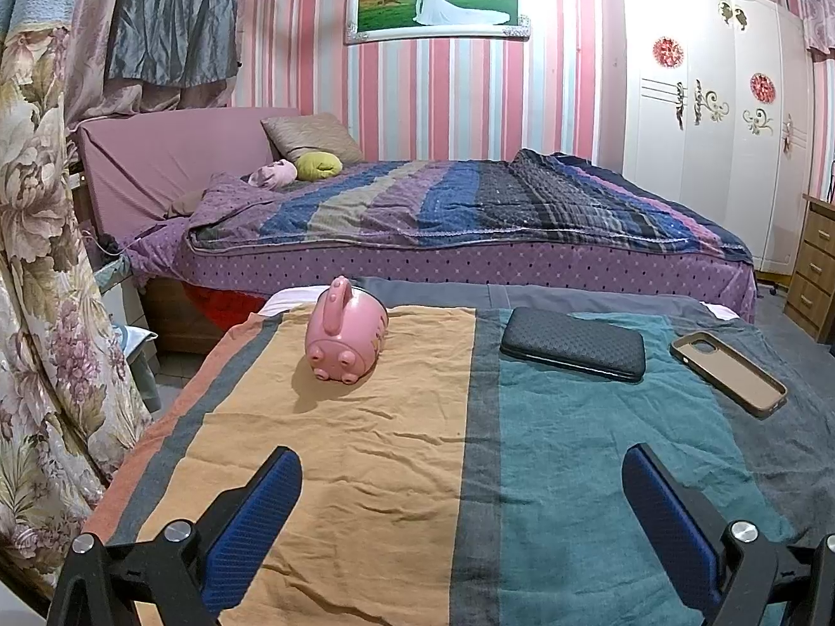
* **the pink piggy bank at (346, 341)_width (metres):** 0.073
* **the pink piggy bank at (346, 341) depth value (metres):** 0.338
